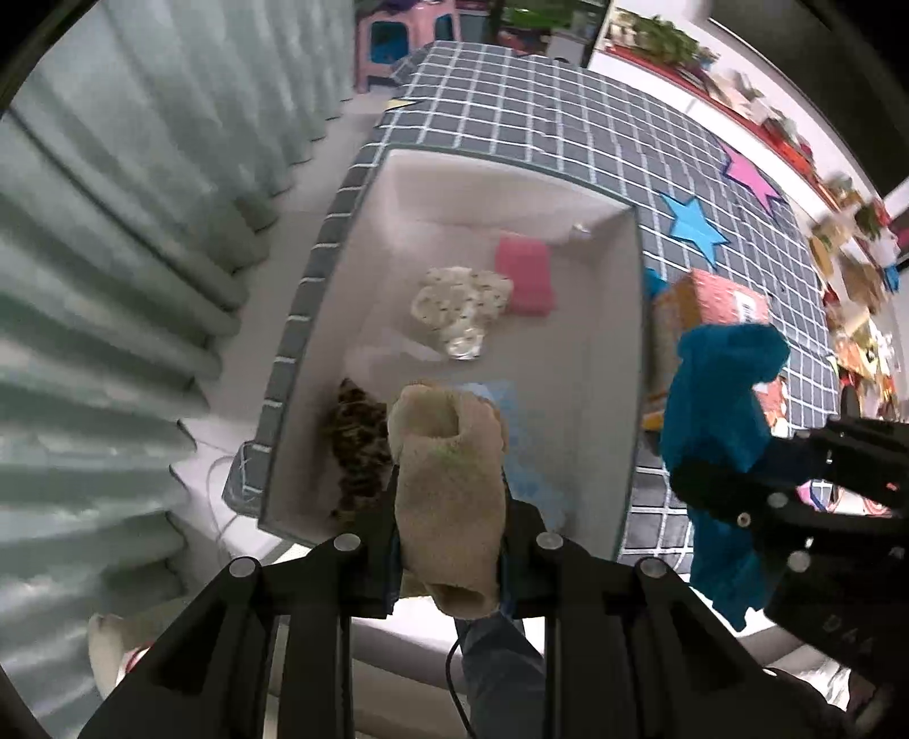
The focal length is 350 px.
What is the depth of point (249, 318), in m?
0.860
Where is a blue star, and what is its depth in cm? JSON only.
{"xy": [689, 227], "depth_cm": 34.2}
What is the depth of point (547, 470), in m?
0.271
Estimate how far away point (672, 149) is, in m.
0.376
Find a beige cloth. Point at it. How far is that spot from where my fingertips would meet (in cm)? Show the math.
Where the fingertips would meet: at (445, 478), depth ≈ 13.1 cm
Beige cloth: at (453, 445), depth ≈ 9.5 cm
Forward = object depth − fingertip depth = 9.5 − 13.1 = -3.6 cm
Right of the fingertips ≈ 0.2 cm
Down from the fingertips ≈ -1.9 cm
Distance = √(forward² + right² + down²) = √((-3.6)² + 0.2² + (-1.9)²) = 4.1 cm
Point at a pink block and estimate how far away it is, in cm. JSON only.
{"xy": [522, 257], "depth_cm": 29.5}
